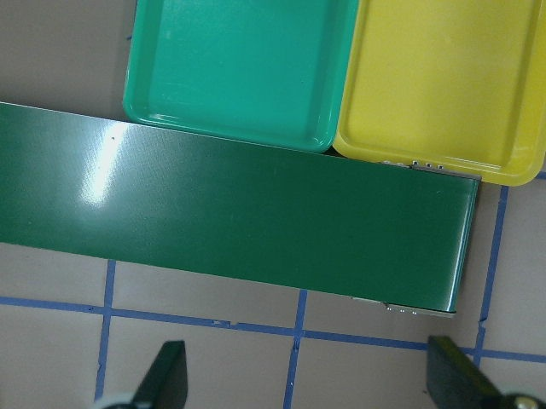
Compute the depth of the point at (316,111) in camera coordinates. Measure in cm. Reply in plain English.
I'd estimate 48.6cm.
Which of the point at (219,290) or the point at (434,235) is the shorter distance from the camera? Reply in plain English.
The point at (434,235) sits closer.
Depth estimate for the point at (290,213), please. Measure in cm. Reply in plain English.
It's 43.1cm away.
